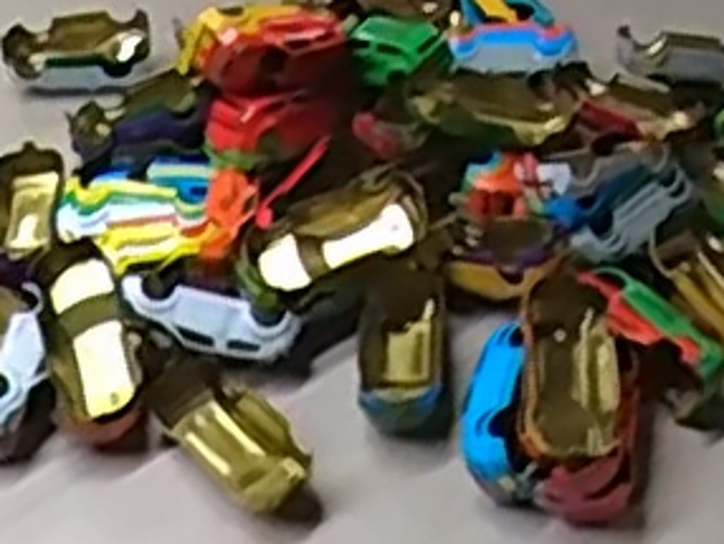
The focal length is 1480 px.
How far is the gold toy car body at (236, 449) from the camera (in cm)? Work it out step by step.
Endpoints: (160, 366), (320, 516)
Actual size: about 7.3 cm
Apparent size = sqrt((320 - 160)^2 + (516 - 366)^2) = 219 px
Depth = focal length * actual size / apparent size = 1480 * 7.3 / 219 = 49.3 cm
